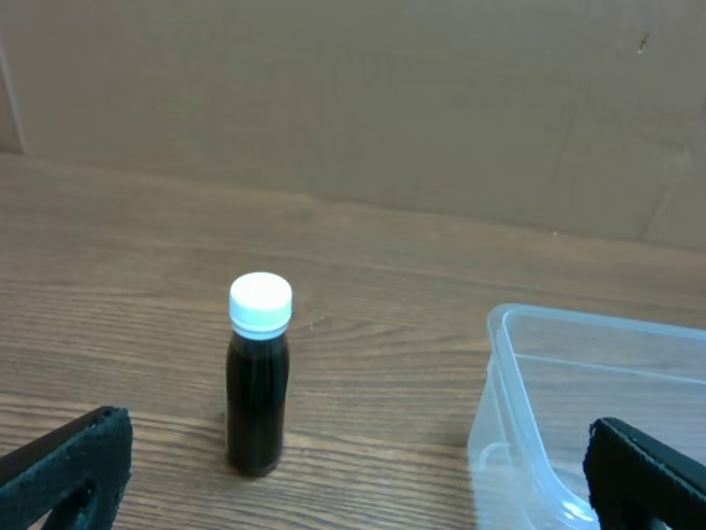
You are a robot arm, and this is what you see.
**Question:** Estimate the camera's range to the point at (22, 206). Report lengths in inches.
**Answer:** 19.5 in

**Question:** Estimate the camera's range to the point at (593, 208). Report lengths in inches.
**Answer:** 23.9 in

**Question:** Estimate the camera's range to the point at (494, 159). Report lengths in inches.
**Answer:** 22.9 in

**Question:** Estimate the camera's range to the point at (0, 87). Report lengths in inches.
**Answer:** 22.3 in

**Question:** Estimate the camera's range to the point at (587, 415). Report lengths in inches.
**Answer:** 11.6 in

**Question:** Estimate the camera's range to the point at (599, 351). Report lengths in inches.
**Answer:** 10.8 in

